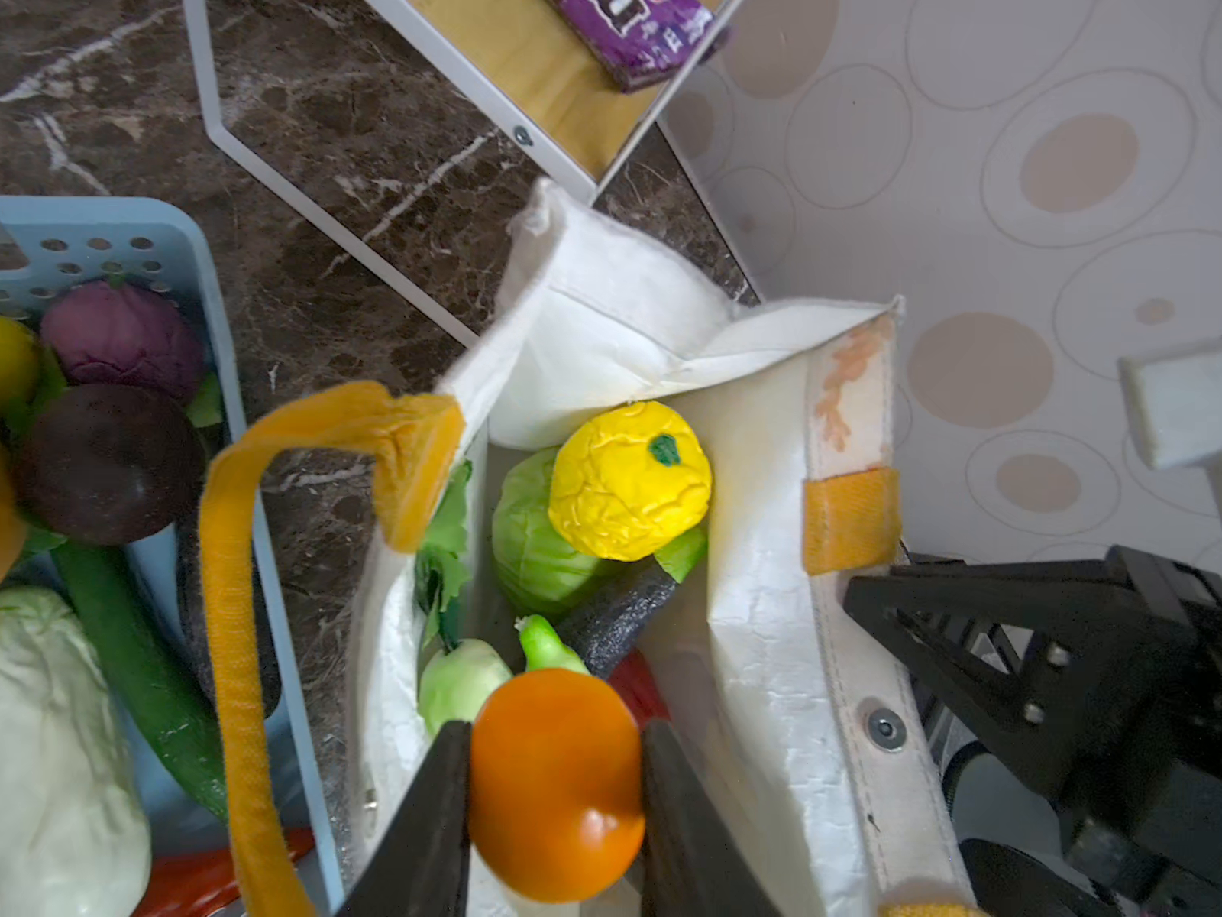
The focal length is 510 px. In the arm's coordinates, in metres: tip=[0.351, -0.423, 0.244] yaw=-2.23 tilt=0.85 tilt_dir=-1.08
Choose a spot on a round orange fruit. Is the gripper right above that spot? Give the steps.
Round orange fruit: pixel (556, 802)
Where the gripper would land: (548, 756)
Offset right in the image ≈ -0.005 m
Offset up in the image ≈ -0.003 m
Image right, in the arm's axes = (cos(yaw), sin(yaw)) = (cos(-2.23), sin(-2.23)) = (-0.612, -0.790)
Image up, in the arm's axes = (-sin(yaw), cos(yaw)) = (0.790, -0.612)
Move = offset right · image right + offset up · image up = -0.005 · (-0.612, -0.790) + (-0.003) · (0.790, -0.612) = (0.001, 0.006) m
Goal = tip + move = (0.351, -0.423) + (0.001, 0.006) = (0.352, -0.417) m
Length of the move = √(0.001² + 0.006²) = 0.006 m
Lined up (within 0.02 m)? 0.006 < 0.02, so yes
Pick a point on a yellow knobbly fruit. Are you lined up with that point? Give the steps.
Yellow knobbly fruit: pixel (629, 479)
Where the gripper would land: (548, 756)
Offset right in the image ≈ 0.073 m
Offset up in the image ≈ 0.074 m
Image right, in the arm's axes = (cos(yaw), sin(yaw)) = (cos(-2.23), sin(-2.23)) = (-0.612, -0.790)
Image up, in the arm's axes = (-sin(yaw), cos(yaw)) = (0.790, -0.612)
Move = offset right · image right + offset up · image up = 0.073 · (-0.612, -0.790) + 0.074 · (0.790, -0.612) = (0.014, -0.103) m
Goal = tip + move = (0.351, -0.423) + (0.014, -0.103) = (0.365, -0.526) m
Length of the move = √(0.014² + (-0.103)²) = 0.104 m
Lined up (within 0.02 m)? 0.104 ≥ 0.02, so no
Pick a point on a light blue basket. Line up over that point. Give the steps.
Light blue basket: pixel (199, 262)
Where the gripper would land: (548, 756)
Offset right in the image ≈ -0.100 m
Offset up in the image ≈ 0.162 m
Image right, in the arm's axes = (cos(yaw), sin(yaw)) = (cos(-2.23), sin(-2.23)) = (-0.612, -0.790)
Image up, in the arm's axes = (-sin(yaw), cos(yaw)) = (0.790, -0.612)
Move = offset right · image right + offset up · image up = -0.100 · (-0.612, -0.790) + 0.162 · (0.790, -0.612) = (0.189, -0.020) m
Goal = tip + move = (0.351, -0.423) + (0.189, -0.020) = (0.540, -0.443) m
Length of the move = √(0.189² + (-0.020)²) = 0.190 m
Already lined up (within 0.02 m)? 0.190 ≥ 0.02, so no
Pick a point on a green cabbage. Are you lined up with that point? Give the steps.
Green cabbage: pixel (531, 541)
Where the gripper would land: (548, 756)
Offset right in the image ≈ 0.059 m (as if seen from straight overhead; perspective puts the point's pixel left of the landing spot)
Offset up in the image ≈ 0.059 m
Image right, in the arm's axes = (cos(yaw), sin(yaw)) = (cos(-2.23), sin(-2.23)) = (-0.612, -0.790)
Image up, in the arm's axes = (-sin(yaw), cos(yaw)) = (0.790, -0.612)
Move = offset right · image right + offset up · image up = 0.059 · (-0.612, -0.790) + 0.059 · (0.790, -0.612) = (0.011, -0.083) m
Goal = tip + move = (0.351, -0.423) + (0.011, -0.083) = (0.362, -0.506) m
Length of the move = √(0.011² + (-0.083)²) = 0.084 m
Lined up (within 0.02 m)? 0.084 ≥ 0.02, so no
